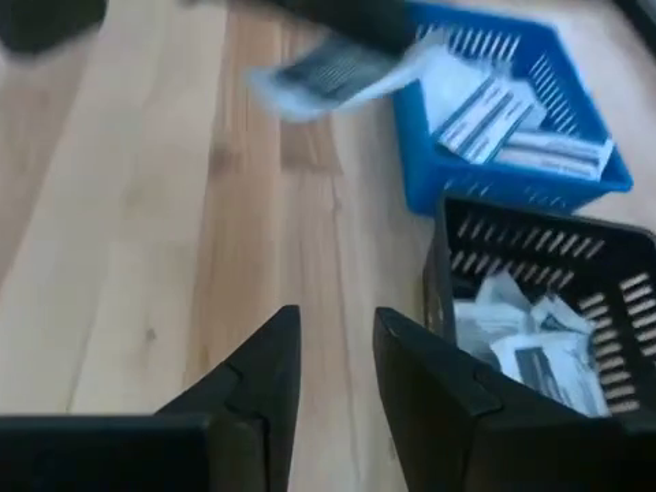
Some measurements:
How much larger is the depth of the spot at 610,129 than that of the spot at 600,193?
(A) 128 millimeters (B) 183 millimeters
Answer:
A
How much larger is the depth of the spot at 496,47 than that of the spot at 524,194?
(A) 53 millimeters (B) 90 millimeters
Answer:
B
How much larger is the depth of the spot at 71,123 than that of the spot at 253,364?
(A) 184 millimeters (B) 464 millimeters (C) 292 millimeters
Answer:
A
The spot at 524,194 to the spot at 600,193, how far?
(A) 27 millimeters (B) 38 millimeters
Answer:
B
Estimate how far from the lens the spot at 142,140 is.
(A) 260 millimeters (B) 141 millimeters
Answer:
A
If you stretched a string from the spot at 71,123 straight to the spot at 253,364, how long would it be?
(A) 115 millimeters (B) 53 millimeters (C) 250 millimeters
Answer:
C
